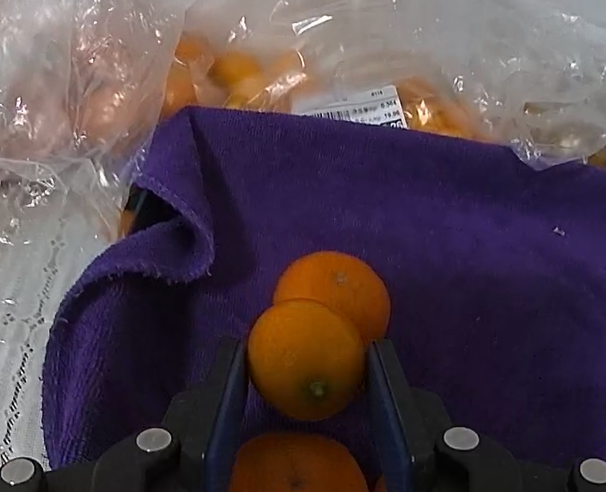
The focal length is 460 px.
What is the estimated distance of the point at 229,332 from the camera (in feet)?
0.527

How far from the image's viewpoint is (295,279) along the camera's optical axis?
0.489 feet

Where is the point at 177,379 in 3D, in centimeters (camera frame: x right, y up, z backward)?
(-4.1, -4.4, -14.4)

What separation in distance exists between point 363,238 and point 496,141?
9.3cm

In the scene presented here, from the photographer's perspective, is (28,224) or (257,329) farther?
(28,224)

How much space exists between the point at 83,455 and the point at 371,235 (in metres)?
0.149

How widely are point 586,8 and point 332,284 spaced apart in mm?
241

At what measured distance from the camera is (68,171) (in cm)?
16.7

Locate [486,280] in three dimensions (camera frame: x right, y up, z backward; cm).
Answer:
(8.2, -1.6, -19.4)

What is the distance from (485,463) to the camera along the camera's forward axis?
0.228ft

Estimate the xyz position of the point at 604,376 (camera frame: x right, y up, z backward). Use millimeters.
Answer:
(132, -58, -165)

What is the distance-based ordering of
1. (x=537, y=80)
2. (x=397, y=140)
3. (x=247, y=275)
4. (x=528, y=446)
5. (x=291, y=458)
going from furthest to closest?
(x=537, y=80), (x=397, y=140), (x=247, y=275), (x=528, y=446), (x=291, y=458)

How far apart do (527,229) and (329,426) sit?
0.499 feet

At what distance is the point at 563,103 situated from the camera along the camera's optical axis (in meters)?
0.232

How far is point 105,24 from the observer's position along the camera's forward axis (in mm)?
185

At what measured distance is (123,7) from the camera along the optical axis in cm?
19.0

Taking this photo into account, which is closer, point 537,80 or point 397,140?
point 397,140

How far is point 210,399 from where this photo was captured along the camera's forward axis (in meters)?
0.091

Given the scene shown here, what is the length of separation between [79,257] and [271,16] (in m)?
0.154

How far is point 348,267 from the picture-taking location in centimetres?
15.2

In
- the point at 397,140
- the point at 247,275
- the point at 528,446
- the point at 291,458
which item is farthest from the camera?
the point at 397,140

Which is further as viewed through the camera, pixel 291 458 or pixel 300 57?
pixel 300 57

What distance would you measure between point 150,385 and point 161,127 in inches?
4.35
